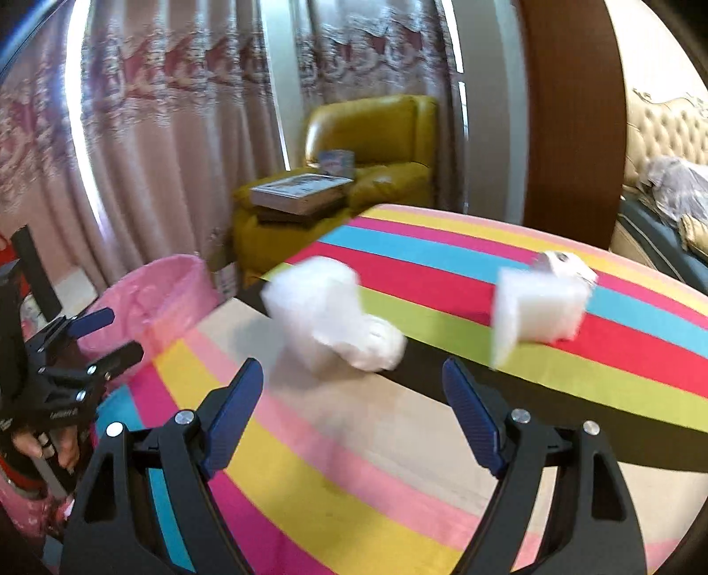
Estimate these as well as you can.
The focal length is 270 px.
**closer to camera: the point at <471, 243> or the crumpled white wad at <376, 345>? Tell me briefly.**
The crumpled white wad at <376, 345>.

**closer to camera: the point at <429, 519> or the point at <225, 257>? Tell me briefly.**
The point at <429, 519>.

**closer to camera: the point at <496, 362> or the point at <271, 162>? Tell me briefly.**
The point at <496, 362>.

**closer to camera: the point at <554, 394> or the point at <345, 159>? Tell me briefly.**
The point at <554, 394>.

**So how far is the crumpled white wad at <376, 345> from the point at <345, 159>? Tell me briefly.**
Around 129.9 centimetres, point to point.

